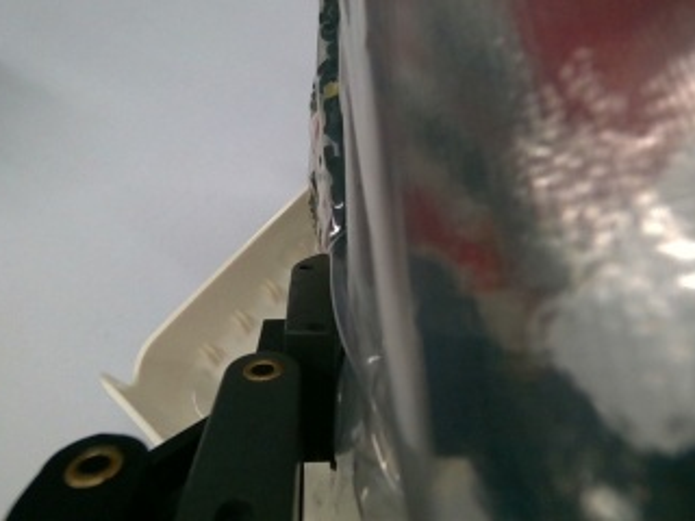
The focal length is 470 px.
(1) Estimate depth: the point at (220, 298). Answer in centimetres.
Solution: 24.4 centimetres
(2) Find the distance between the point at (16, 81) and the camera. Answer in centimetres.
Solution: 41.4 centimetres
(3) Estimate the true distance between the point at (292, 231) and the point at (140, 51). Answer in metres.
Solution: 0.291 metres
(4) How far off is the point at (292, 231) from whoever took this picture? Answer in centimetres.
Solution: 26.7 centimetres
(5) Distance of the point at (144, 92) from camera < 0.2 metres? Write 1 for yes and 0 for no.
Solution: 0
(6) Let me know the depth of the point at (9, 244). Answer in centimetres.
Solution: 32.1 centimetres
